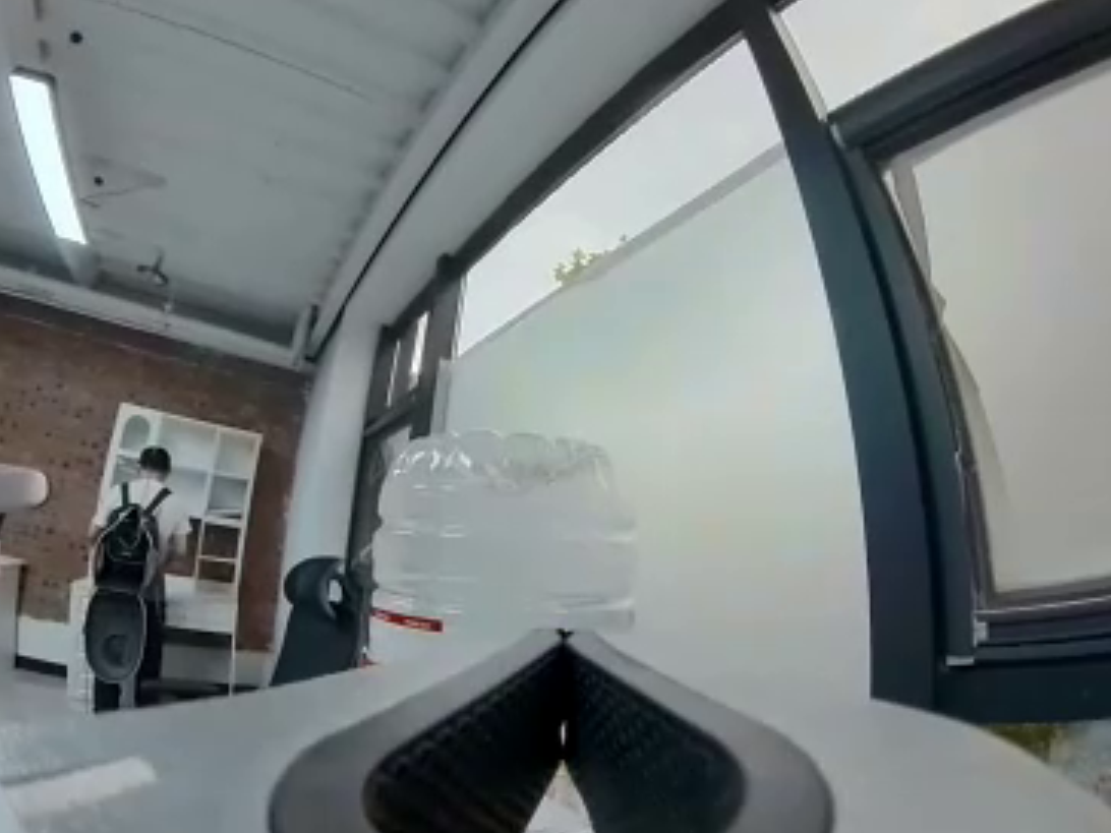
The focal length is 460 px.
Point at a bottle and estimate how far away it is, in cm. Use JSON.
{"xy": [499, 523], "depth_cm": 33.2}
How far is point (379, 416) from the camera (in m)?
2.50
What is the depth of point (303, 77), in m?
1.43
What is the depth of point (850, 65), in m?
0.74
